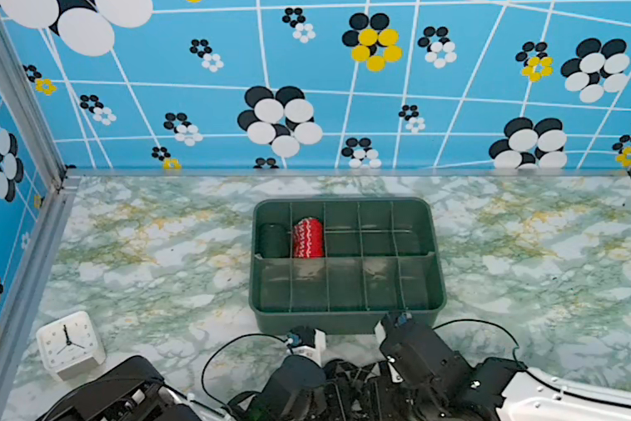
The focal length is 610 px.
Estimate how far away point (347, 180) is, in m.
1.22
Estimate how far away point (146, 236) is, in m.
1.13
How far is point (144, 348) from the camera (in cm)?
98.8
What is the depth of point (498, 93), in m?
1.14
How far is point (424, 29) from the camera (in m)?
1.03
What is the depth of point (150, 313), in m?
1.03
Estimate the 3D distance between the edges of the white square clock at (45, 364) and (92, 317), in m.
0.10
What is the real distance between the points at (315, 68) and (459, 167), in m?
0.38
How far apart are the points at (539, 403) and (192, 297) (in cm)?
63.1
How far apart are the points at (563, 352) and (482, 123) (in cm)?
45.3
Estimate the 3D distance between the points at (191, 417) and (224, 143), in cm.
77.9
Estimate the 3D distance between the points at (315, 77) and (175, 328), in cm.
50.5
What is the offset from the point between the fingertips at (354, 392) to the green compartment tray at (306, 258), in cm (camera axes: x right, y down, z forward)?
-7.2, -19.7, 10.8
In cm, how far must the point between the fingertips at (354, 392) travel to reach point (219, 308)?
27.0
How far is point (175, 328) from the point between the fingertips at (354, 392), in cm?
31.2
